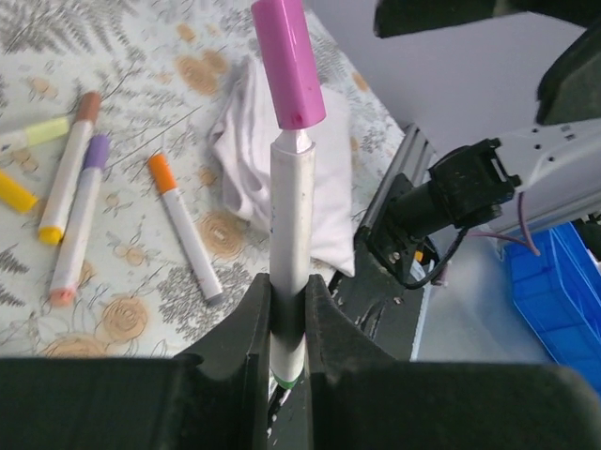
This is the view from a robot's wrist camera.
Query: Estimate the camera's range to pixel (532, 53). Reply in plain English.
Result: Close to 25.9 inches.
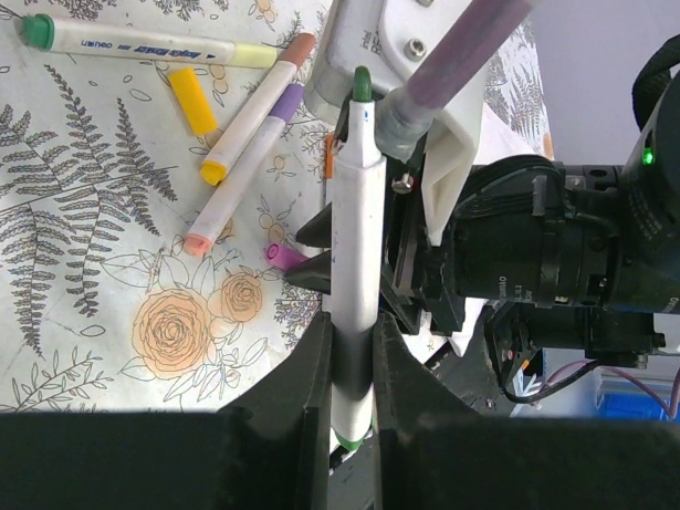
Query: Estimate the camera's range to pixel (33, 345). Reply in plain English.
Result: Close to 7.1 inches.
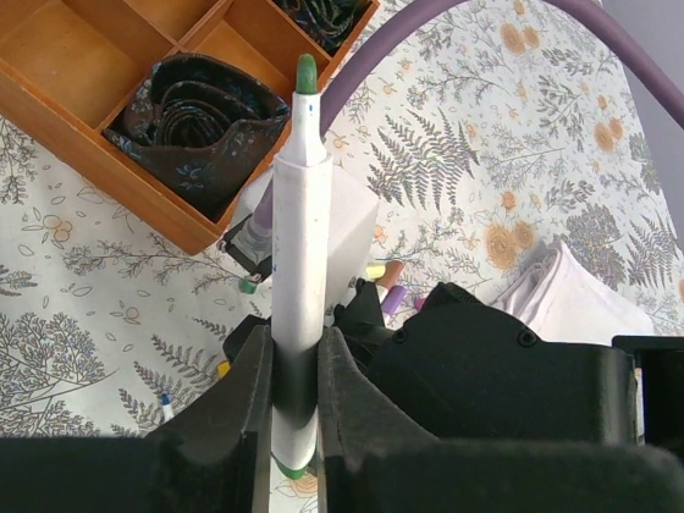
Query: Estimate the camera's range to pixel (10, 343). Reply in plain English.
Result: Close to 10.8 inches.
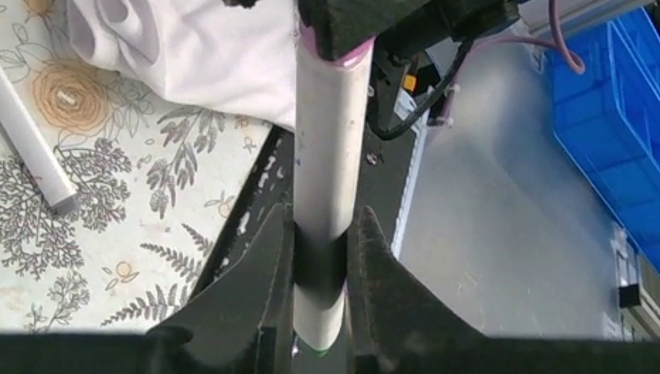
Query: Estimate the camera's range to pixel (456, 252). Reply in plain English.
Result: Close to 20.5 inches.
